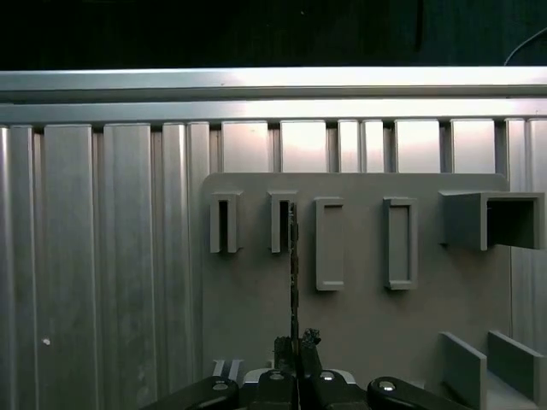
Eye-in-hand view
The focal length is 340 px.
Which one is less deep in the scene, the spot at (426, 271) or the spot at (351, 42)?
spot at (426, 271)
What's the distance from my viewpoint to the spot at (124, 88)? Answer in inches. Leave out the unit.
8.8
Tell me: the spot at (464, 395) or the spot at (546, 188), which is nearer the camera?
spot at (464, 395)
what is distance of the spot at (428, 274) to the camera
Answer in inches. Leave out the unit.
8.9
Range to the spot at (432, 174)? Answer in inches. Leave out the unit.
8.9
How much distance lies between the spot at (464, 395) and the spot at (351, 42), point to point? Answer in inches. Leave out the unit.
41.9
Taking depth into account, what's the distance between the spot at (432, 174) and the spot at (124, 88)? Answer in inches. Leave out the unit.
8.4
